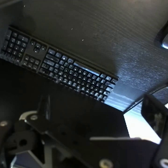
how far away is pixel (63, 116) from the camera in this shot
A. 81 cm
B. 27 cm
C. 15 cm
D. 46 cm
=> D
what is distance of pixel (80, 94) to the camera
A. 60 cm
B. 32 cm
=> A
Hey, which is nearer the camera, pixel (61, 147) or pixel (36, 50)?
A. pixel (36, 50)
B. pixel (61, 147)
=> B
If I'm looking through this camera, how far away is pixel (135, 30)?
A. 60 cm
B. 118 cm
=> A
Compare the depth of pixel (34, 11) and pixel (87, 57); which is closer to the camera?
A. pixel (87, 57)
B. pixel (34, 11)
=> B
